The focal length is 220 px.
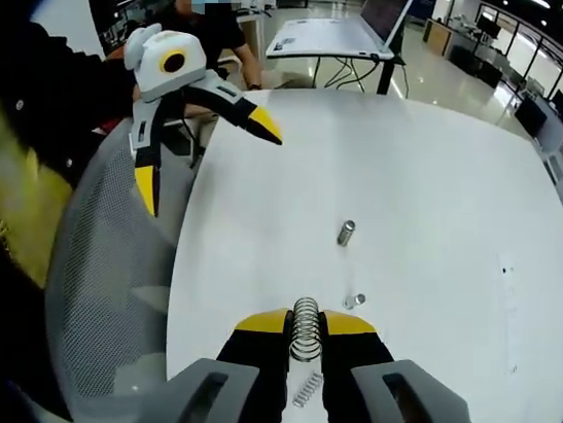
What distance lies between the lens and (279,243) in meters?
0.306

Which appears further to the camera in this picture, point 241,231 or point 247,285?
point 241,231

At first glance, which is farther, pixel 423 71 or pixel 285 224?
pixel 423 71

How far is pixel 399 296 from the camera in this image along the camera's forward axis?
252mm

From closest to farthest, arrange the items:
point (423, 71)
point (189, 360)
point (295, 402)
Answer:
1. point (295, 402)
2. point (189, 360)
3. point (423, 71)

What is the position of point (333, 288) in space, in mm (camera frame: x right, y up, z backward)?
(68, -101, -268)

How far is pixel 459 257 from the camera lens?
0.265m

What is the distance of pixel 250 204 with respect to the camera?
13.39 inches

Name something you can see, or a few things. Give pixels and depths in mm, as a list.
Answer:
- small spring (305, 329): 103 mm

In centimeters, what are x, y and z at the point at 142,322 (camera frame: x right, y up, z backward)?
(-21.3, -16.3, -24.8)

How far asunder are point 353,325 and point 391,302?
21.3 centimetres

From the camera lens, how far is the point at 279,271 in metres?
0.286

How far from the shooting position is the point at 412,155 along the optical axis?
37.2 centimetres

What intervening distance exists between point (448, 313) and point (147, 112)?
0.466m

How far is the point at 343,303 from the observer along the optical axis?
25.7cm

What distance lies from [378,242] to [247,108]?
250 millimetres

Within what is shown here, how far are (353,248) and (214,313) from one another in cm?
21.3

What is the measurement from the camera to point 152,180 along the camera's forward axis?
17.7 cm
